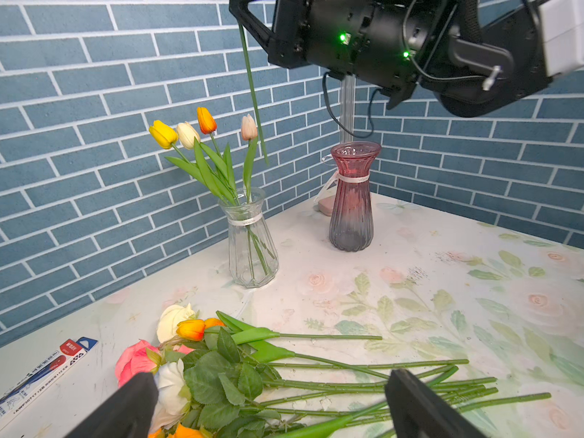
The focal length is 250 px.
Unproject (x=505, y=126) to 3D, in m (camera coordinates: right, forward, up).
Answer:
(0.478, 0.616, 0.192)

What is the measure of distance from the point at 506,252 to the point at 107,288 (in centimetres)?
89.4

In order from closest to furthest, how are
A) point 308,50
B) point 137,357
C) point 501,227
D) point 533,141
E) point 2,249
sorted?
point 308,50 < point 137,357 < point 2,249 < point 533,141 < point 501,227

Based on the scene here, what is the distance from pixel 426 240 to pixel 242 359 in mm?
493

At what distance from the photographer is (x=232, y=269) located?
1.669 ft

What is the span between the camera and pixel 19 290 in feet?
1.417

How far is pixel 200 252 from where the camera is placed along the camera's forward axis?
2.086 ft

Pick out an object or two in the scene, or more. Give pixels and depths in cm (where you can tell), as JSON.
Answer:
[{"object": "purple-pink vase", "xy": [350, 200], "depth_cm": 55.1}, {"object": "worktop", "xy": [420, 242], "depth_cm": 60.3}, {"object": "orange tulip", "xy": [191, 329], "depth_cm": 35.8}, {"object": "clear glass vase", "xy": [252, 242]}]

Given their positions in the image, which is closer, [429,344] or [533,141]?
[429,344]

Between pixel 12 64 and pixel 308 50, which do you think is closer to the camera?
pixel 308 50

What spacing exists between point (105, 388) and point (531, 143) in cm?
93.5

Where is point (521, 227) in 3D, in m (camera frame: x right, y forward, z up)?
(0.557, 0.654, -0.023)

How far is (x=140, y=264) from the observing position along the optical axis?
0.576 m

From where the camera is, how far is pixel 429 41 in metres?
0.219

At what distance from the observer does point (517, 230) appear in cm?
66.0

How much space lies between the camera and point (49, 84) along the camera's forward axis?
39.8 cm

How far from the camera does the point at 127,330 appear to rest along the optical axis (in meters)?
0.434

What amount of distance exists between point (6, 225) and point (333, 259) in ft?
2.097
